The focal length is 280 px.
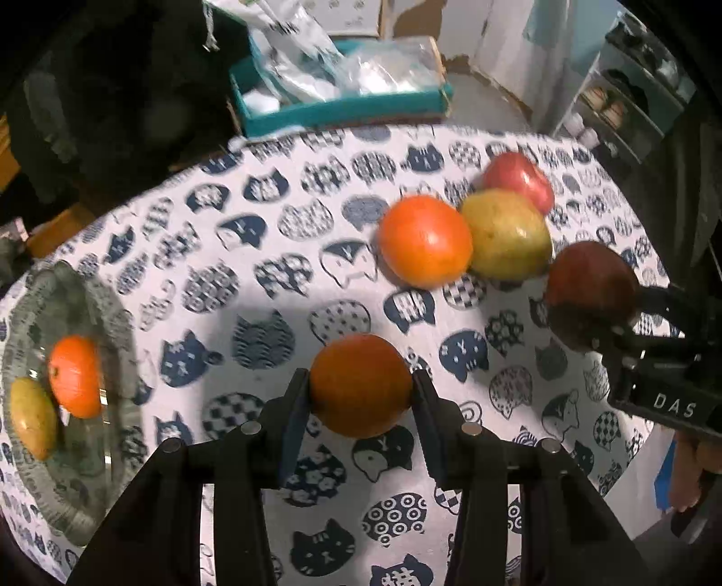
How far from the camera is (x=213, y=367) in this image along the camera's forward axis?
0.485 feet

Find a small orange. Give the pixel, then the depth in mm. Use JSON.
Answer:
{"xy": [361, 386], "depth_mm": 101}

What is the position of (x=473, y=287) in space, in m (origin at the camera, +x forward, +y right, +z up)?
(0.207, 0.091, 0.013)

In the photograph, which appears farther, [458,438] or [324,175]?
[324,175]

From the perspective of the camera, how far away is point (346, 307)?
18.6 cm

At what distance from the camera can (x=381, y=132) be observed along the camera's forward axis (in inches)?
9.19

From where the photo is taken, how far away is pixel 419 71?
33.4 centimetres

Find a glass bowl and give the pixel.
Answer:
(113, 325)

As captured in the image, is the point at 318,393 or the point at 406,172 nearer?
the point at 318,393

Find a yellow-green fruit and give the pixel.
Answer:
(32, 417)

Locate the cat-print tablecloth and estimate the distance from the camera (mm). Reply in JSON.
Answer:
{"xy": [253, 271], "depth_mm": 175}

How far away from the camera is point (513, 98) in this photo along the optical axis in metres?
1.103

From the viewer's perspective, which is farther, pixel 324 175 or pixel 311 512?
pixel 324 175

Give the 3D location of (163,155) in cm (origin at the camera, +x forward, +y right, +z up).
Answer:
(47.7, -47.6, 36.3)

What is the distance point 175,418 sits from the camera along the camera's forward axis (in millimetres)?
134

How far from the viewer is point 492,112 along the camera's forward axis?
1011mm

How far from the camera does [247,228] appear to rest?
19.3 cm

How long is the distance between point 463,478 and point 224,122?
0.694 metres

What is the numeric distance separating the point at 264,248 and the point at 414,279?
0.108 metres

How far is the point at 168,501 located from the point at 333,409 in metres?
0.070

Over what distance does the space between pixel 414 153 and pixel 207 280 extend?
21.4cm
